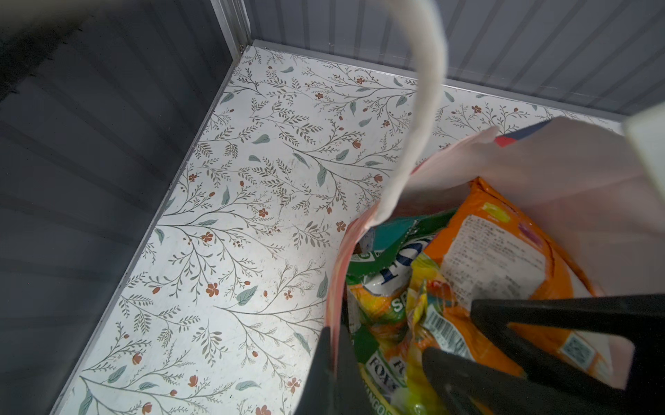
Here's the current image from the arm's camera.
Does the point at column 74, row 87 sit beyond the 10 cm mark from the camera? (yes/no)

Yes

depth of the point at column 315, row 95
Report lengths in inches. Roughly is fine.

About 18 in

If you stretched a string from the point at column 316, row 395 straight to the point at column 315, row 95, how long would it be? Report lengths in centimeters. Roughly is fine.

About 48 cm

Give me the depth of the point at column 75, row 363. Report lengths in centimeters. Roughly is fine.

About 32 cm

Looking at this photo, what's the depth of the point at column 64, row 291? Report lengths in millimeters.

About 303 mm

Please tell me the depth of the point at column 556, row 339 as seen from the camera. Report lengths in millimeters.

About 114 mm

